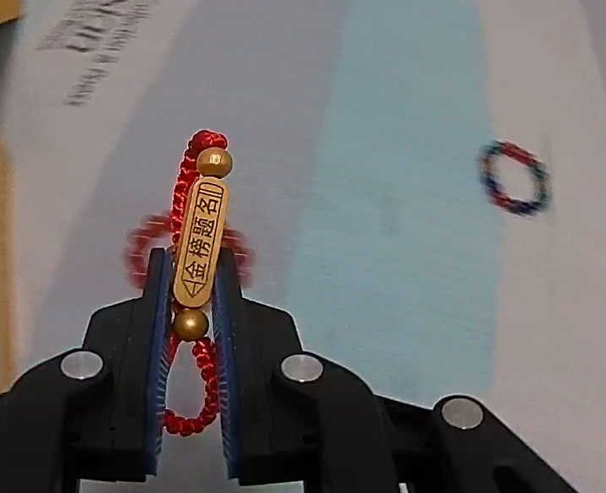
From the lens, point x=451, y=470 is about 64 mm away.
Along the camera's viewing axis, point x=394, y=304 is 331 mm out.
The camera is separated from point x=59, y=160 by 349 mm.
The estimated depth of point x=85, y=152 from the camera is 355 mm.
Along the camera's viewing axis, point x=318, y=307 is 325 mm out.
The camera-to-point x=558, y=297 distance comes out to 343 mm.
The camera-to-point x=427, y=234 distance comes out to 357 mm.
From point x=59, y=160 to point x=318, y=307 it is 214 mm.
